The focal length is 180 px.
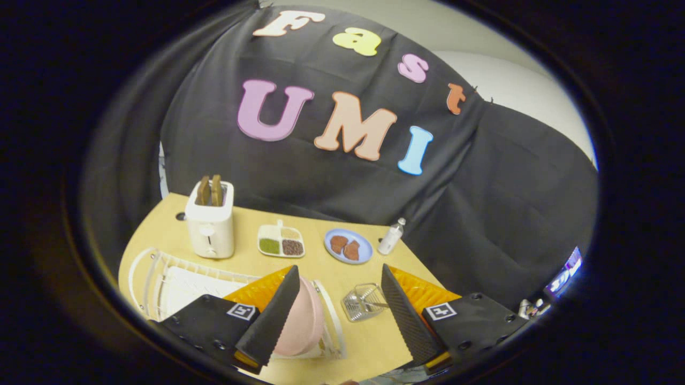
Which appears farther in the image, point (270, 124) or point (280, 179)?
point (280, 179)

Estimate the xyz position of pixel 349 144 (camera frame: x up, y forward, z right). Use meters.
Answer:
(0.316, 0.831, 0.018)

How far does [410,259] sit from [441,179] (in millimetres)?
706

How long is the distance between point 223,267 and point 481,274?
51.24 inches

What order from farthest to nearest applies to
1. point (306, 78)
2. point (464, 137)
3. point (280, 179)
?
point (464, 137), point (280, 179), point (306, 78)

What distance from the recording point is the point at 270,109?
0.627 m

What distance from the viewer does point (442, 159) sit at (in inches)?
40.17

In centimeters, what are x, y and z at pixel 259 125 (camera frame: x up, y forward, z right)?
(37.6, 64.7, -38.3)

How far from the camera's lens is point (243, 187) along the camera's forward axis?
2.524 ft

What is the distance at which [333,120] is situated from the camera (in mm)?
743

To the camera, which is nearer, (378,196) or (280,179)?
(280,179)

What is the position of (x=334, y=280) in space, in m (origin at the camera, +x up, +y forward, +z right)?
(-0.300, 0.507, -0.036)

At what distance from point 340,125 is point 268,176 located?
0.446 metres

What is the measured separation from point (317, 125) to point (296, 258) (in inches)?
25.50

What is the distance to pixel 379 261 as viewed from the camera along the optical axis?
67.3 centimetres

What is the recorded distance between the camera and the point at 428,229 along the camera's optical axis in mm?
1222

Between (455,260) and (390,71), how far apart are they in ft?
4.563

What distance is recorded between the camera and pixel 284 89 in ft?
1.945

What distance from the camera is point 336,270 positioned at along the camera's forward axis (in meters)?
0.557

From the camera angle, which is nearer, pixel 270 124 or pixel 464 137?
pixel 270 124

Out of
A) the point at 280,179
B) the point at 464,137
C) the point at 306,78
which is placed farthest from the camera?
the point at 464,137

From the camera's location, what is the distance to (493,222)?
0.795 meters

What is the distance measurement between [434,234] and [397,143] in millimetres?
799
